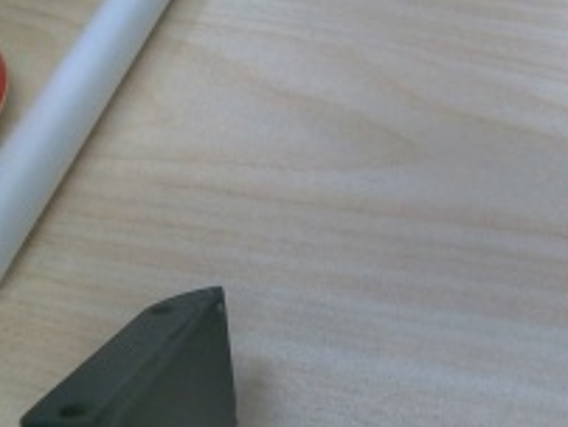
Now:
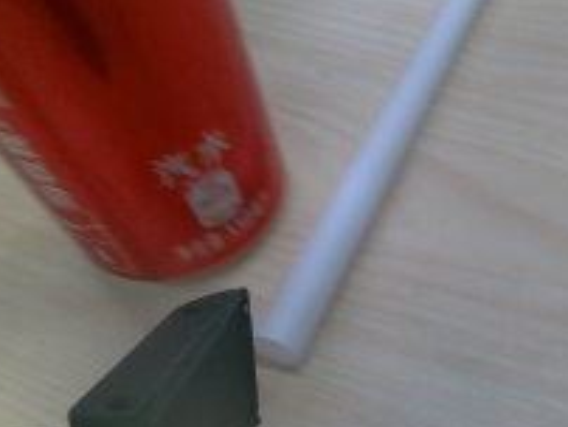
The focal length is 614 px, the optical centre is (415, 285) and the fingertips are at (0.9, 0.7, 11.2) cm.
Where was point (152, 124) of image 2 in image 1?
out of view
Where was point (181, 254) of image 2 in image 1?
out of view
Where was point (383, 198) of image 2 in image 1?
[116, 91]
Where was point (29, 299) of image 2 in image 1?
out of view
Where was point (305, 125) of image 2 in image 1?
[40, 23]
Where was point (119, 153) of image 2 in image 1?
out of view
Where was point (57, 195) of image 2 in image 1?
out of view
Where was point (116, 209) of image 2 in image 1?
out of view
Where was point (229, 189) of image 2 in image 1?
out of view
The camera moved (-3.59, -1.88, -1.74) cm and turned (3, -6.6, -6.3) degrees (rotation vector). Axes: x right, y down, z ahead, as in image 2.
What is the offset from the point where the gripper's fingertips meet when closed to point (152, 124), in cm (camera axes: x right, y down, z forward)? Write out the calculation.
Same point in image 1: out of view, so can't triangulate
Depth by eye ≈ 11.7 cm
Right of the camera = (x − centre x) × depth ÷ focal length = (152 − 415) × 11.7 ÷ 614 = -5.0 cm
Down from the camera = (y − centre y) × depth ÷ focal length = (124 − 285) × 11.7 ÷ 614 = -3.1 cm
From the fingertips = (right, down, depth) − fingertips = (-5.0, -3.1, 11.7) − (0.9, 0.7, 11.2) = (-5.9, -3.8, 0.5) cm
Between the fingers? no
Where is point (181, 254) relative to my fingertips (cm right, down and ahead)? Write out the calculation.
Same point in image 1: out of view, so can't triangulate
Depth by eye ≈ 14.3 cm
Right of the camera = (x − centre x) × depth ÷ focal length = (181 − 415) × 14.3 ÷ 614 = -5.4 cm
Down from the camera = (y − centre y) × depth ÷ focal length = (254 − 285) × 14.3 ÷ 614 = -0.7 cm
From the fingertips = (right, down, depth) − fingertips = (-5.4, -0.7, 14.3) − (0.9, 0.7, 11.2) = (-6.3, -1.4, 3.1) cm
Between the fingers? no
